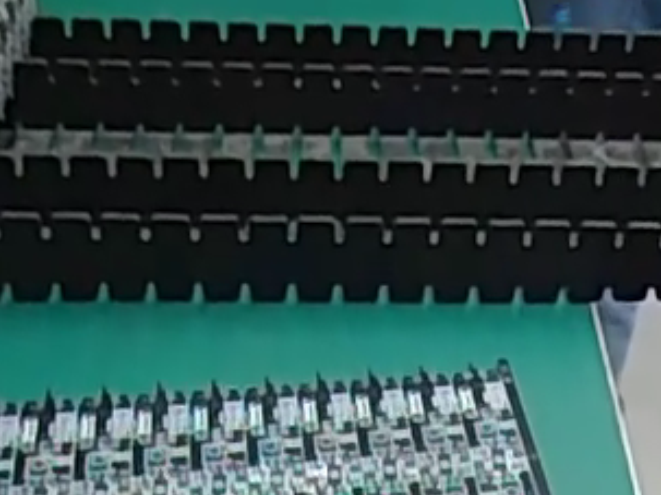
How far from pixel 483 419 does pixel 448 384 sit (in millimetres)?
16

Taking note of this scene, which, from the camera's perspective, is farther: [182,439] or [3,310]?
[3,310]

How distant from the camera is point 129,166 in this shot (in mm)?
423

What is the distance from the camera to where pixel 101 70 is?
0.48 m

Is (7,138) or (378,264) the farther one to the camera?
(7,138)

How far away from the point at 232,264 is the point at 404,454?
0.09 metres

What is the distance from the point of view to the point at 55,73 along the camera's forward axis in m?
0.48

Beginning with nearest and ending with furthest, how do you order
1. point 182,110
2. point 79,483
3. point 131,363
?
1. point 79,483
2. point 131,363
3. point 182,110

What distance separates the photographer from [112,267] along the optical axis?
0.41m

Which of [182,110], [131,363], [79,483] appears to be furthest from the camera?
[182,110]

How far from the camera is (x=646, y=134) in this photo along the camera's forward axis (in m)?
0.49

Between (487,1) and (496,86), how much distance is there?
0.30 m

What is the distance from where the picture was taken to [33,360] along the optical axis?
0.39 m

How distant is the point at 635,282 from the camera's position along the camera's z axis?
408 mm

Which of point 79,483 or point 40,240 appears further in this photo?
point 40,240

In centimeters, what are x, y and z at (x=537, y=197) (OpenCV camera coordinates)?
(7.2, -1.7, 42.9)

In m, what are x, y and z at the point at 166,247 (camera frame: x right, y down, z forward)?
(-0.051, 0.000, 0.400)

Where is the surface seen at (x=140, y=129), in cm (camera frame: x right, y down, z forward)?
(-7.3, -4.6, 48.7)

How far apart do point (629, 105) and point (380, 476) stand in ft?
0.68

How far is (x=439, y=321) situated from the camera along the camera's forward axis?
1.360ft

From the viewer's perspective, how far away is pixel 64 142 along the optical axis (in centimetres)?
48.1

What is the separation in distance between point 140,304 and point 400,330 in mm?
84

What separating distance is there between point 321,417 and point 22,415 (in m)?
0.09
